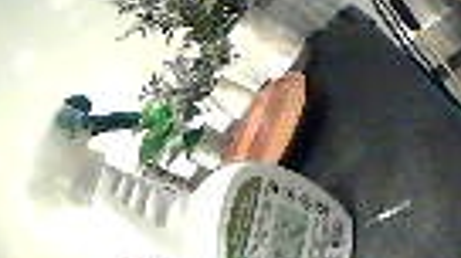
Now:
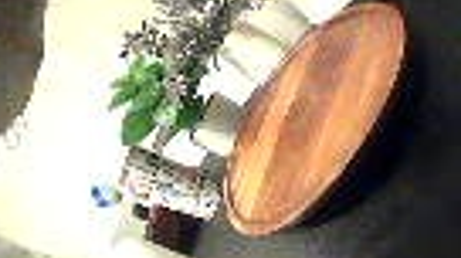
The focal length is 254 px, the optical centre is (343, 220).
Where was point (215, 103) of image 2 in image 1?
[204, 131]
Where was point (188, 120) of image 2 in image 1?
[186, 144]
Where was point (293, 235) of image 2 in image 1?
hidden
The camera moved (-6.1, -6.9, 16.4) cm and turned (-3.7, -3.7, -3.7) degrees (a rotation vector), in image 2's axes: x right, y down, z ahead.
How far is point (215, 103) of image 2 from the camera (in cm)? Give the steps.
Same point in image 1: (204, 131)
Lens distortion: too large to triangulate
Depth by eye: about 34.3 cm
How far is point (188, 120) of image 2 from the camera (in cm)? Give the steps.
Same point in image 1: (186, 144)
Lens distortion: too large to triangulate
Depth by eye: about 29.6 cm
